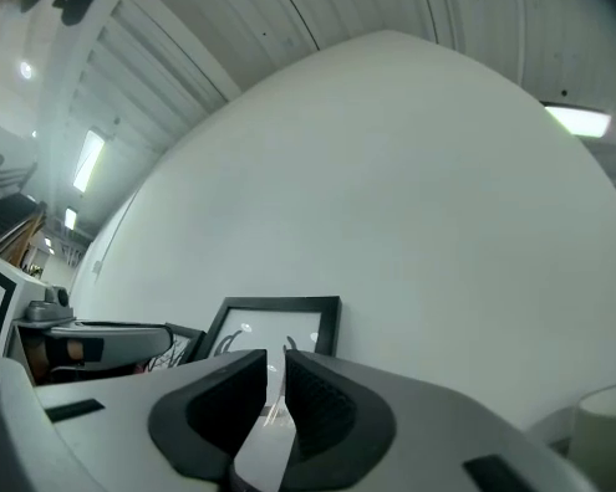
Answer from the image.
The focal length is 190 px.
**Which of the spot at pixel x=375, y=416 and the spot at pixel x=422, y=301 is the camera farther from?**
The spot at pixel x=422, y=301

**Quick check: how far is the spot at pixel x=375, y=416 from the spot at pixel x=412, y=318?**
Approximately 13.1 centimeters

**If I'm looking through this camera, how far away is the spot at pixel x=153, y=167?**
Approximately 135.8 centimeters

**Using depth, how far is the spot at pixel x=383, y=311 from the spot at pixel x=317, y=308?**
Approximately 6.2 centimeters

**how far apart the spot at pixel x=301, y=288 and the spot at pixel x=153, y=167**
Approximately 200.1 centimeters

**Is the separation between the spot at pixel x=301, y=288 and the camera under 30 centimeters?**
Yes

**In this picture, how far from the camera is the spot at pixel x=383, y=311?**
Approximately 16.5 centimeters

